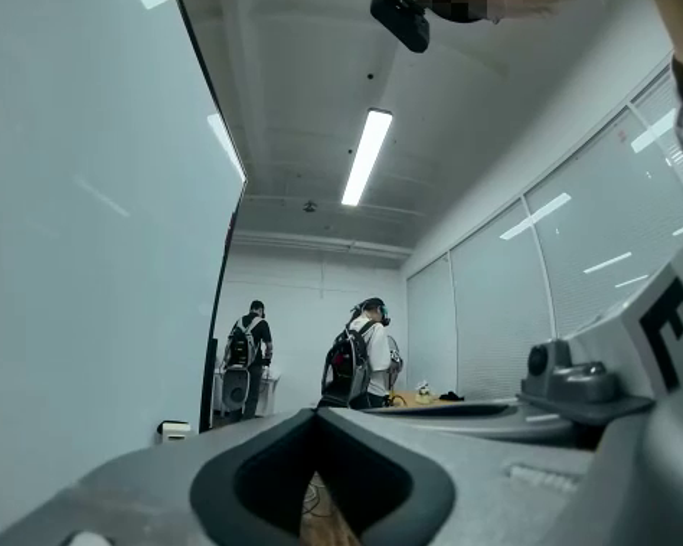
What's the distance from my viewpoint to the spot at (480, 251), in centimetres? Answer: I'd estimate 229 centimetres.
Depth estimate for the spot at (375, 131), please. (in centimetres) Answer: Roughly 194 centimetres.
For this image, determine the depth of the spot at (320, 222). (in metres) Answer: I'd say 3.81 metres.
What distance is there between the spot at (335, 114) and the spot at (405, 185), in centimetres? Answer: approx 149 centimetres
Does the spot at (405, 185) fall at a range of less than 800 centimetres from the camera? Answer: yes
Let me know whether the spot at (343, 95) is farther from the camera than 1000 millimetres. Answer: yes
